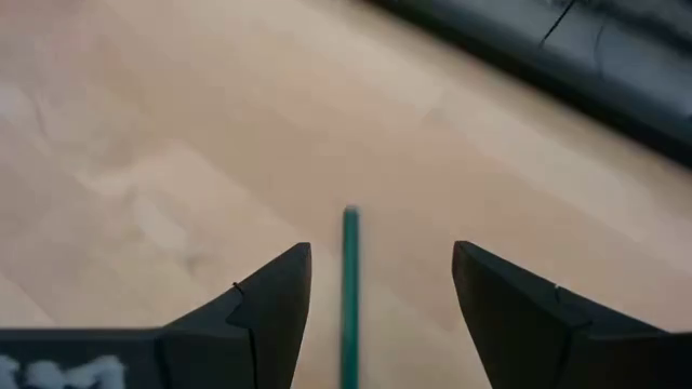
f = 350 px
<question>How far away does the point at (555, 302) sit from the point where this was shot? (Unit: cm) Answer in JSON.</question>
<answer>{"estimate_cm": 6.6}</answer>
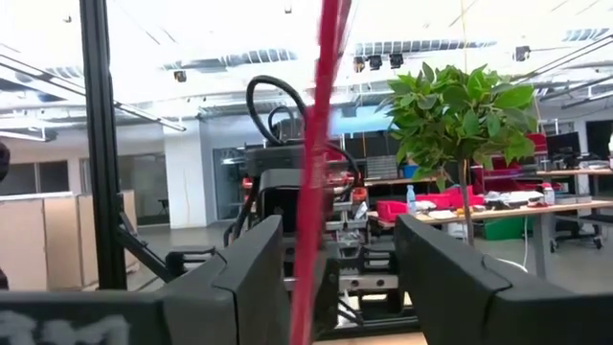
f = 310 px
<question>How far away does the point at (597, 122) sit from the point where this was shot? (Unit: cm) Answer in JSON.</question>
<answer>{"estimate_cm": 453.8}</answer>
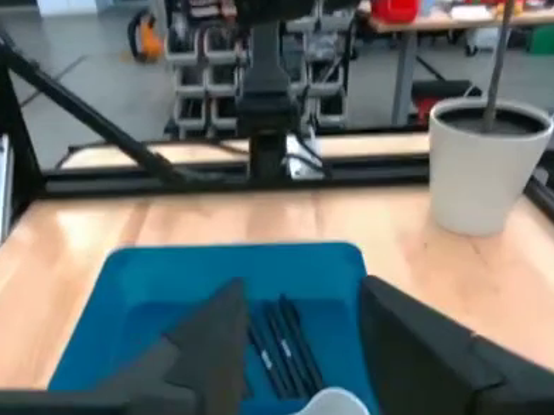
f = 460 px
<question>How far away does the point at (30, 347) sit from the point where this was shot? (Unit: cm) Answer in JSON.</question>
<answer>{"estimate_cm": 43.1}</answer>
